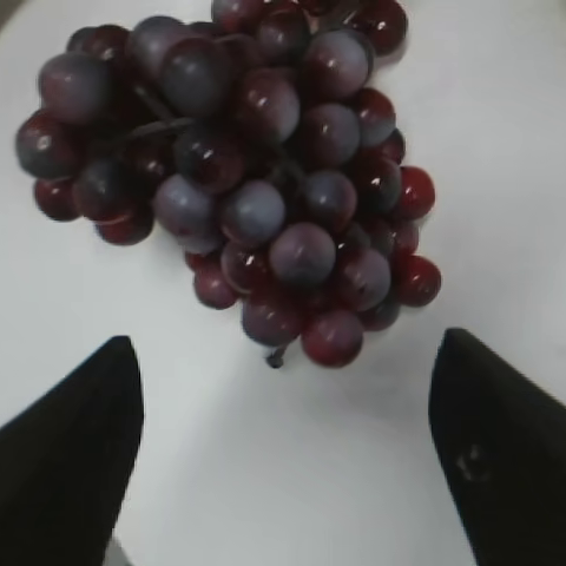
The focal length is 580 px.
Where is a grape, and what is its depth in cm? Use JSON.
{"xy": [257, 177], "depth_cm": 14.8}
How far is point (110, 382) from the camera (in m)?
0.101
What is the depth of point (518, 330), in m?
0.218
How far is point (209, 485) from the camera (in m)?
0.233
